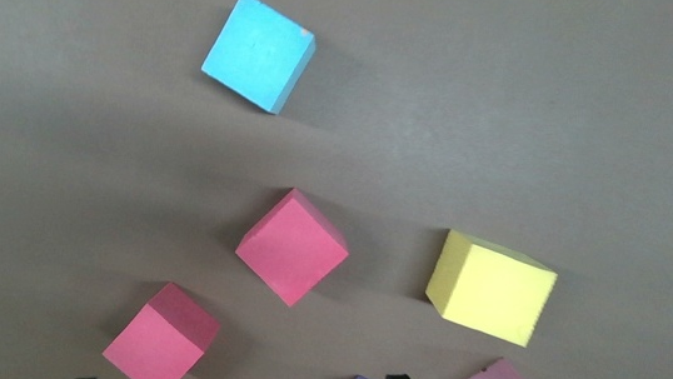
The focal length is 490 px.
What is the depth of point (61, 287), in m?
0.438
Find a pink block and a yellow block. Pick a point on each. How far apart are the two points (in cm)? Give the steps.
Pink block: pixel (170, 332), depth ~ 37.1 cm
Yellow block: pixel (488, 288), depth ~ 34.3 cm
Offset across the image ~ 23.5 cm
Depth offset = 37.1 - 34.3 = 2.8 cm
Distance = sqrt(offset across the image**2 + depth offset**2) = sqrt(23.5**2 + 2.8**2) = 23.7 cm
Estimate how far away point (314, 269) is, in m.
0.353
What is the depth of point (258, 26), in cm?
33.4
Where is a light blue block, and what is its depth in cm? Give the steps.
Location: (260, 54)
Edges: (237, 93), (282, 15)
Apparent size = sqrt((282 - 237)**2 + (93 - 15)**2) = 90 px
Physical size ~ 6.1 cm
Depth = focal length * physical size / apparent size = 490 * 6.1 / 90 = 33.2 cm
